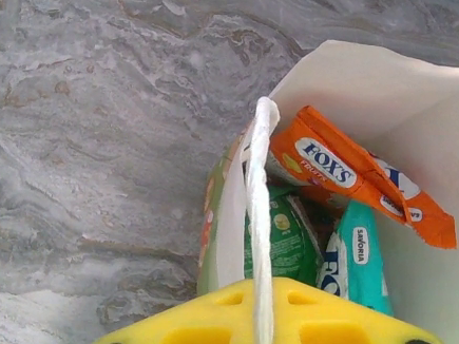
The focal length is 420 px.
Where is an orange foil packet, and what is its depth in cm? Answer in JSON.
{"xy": [311, 154], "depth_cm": 25.2}
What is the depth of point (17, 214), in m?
0.357
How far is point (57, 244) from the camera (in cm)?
35.9
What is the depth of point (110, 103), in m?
0.414
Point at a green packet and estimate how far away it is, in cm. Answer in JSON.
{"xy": [295, 253], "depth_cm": 28.9}
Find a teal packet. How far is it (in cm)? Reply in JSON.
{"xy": [351, 270], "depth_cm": 26.6}
